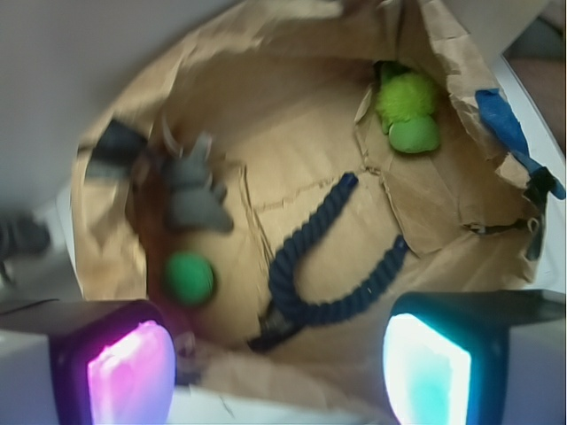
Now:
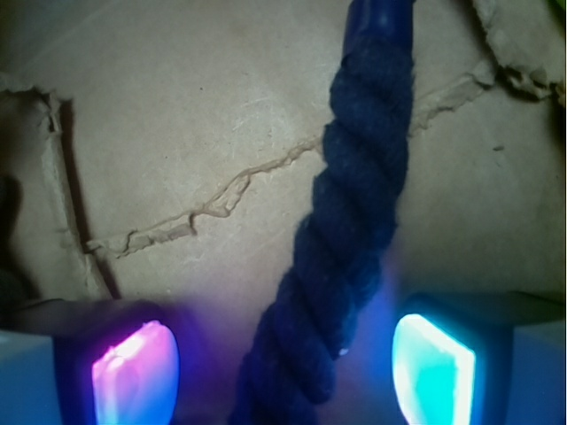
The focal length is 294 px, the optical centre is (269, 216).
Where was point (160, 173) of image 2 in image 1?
[273, 188]
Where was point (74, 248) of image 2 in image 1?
[247, 207]
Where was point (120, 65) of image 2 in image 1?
[261, 156]
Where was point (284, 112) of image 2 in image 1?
[309, 174]
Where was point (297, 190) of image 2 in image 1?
[311, 195]
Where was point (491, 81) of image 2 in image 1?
[365, 169]
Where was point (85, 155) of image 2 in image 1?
[250, 181]
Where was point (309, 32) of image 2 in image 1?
[317, 152]
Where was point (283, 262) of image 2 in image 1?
[306, 213]
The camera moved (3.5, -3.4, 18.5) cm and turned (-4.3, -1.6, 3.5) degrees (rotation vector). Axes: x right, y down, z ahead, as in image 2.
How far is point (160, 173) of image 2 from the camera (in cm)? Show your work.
Same point in image 1: (273, 188)
Lens distortion: small
Corrected for the turn = (273, 188) rotated by (4.3, 1.6, -3.5) degrees = (279, 165)
Shift in x = 279 - 160 = 119 px
Pixels from centre = 279 - 269 = 10 px
Depth = (focal length · move right - pixels from centre · move ahead) / shift = (294 · 3.5 - 10 · 18.5) / 119 = (1029 - 185) / 119 = 844 / 119 = 7.1 cm
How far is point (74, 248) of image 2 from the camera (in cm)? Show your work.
Same point in image 1: (247, 207)
Lens distortion: too large to triangulate
Estimated depth ≈ 7.1 cm
